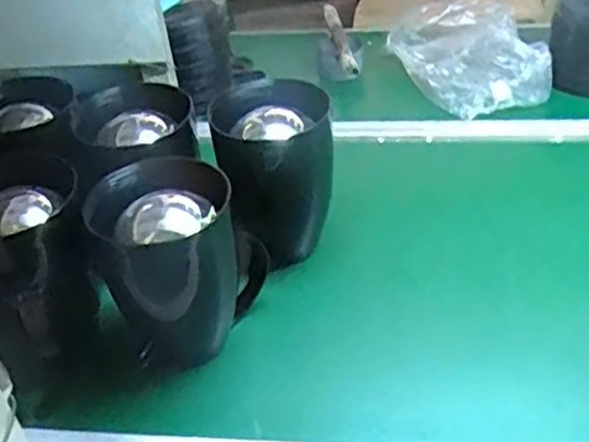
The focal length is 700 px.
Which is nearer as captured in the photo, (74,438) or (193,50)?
(74,438)

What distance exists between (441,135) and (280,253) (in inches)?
13.77

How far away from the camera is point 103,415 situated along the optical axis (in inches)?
27.23

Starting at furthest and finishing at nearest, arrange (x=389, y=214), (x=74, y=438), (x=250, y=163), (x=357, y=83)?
(x=357, y=83) → (x=389, y=214) → (x=250, y=163) → (x=74, y=438)

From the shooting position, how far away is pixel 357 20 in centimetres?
168.3

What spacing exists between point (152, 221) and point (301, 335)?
0.212 metres

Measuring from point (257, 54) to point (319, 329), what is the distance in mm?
629

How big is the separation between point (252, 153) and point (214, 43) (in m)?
0.409

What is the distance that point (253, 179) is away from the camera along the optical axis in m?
0.727

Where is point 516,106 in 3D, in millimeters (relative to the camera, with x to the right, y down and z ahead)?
(328, -169, 1027)

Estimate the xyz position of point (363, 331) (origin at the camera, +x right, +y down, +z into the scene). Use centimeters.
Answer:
(7.3, 11.7, 74.3)

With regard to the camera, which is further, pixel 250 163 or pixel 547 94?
pixel 547 94

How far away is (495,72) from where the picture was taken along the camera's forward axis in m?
1.046

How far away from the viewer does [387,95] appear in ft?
3.780

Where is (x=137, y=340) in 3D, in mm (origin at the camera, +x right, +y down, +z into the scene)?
(-159, 121, 709)

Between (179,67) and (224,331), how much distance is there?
1.550 feet

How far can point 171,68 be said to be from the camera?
1016 mm

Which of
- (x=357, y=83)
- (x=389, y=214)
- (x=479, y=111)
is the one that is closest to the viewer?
(x=389, y=214)

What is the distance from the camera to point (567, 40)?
106.8 centimetres

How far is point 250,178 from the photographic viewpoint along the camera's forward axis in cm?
72.6

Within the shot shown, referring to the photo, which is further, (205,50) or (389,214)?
(205,50)

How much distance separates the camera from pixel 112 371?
2.305ft

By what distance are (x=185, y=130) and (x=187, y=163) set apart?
0.155 feet
